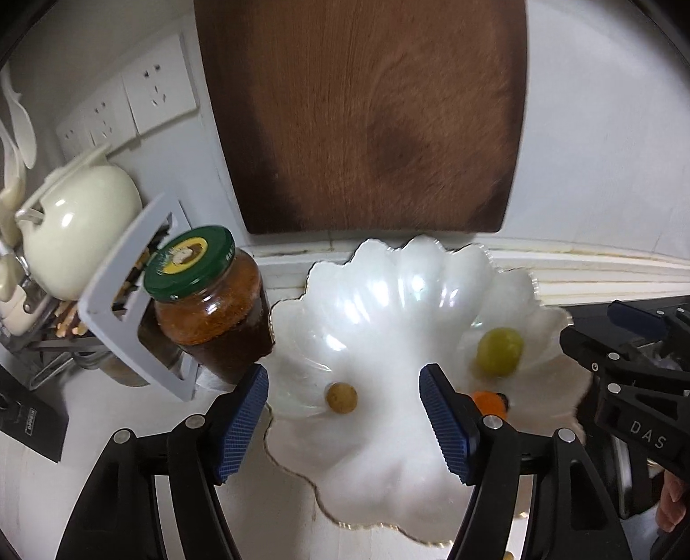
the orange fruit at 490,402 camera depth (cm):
17.7
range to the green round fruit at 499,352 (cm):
20.7
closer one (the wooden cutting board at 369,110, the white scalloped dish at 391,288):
wooden cutting board
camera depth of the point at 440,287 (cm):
29.8
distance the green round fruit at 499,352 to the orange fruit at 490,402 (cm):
4.9
